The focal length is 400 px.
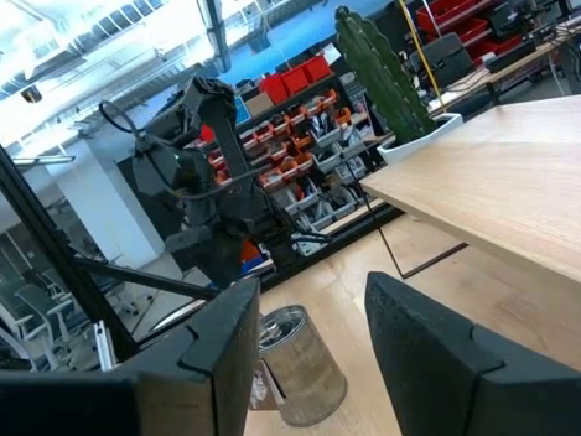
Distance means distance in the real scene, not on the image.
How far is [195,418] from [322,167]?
2435 millimetres

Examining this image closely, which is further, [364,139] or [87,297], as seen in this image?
[364,139]

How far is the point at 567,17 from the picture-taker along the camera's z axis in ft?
9.661

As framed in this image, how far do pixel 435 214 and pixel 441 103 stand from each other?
2.314 m

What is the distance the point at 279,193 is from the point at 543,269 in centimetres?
234.0

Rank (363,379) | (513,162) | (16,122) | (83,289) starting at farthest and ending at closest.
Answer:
(16,122), (83,289), (363,379), (513,162)

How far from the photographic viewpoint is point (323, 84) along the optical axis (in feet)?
8.036

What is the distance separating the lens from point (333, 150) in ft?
8.095

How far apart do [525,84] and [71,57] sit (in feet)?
14.504

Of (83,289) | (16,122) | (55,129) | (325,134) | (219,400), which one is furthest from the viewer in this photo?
(55,129)

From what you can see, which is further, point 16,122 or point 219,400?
point 16,122

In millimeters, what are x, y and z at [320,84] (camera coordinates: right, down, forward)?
(177, -804, 2449)

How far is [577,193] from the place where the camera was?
21.2cm

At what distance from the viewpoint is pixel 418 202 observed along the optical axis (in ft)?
1.064

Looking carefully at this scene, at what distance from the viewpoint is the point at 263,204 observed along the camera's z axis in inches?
28.25

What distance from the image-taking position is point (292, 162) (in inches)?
97.13

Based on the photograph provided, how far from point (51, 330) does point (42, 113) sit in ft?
7.132

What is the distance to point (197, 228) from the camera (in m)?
0.532

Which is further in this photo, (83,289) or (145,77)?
(145,77)

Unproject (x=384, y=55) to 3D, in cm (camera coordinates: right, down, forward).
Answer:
(14.3, -24.8, 62.0)

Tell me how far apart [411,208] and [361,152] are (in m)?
2.267

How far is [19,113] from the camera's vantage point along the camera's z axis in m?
3.901

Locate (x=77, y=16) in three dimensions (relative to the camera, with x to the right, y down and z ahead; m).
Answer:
(-1.843, -1.741, 3.391)
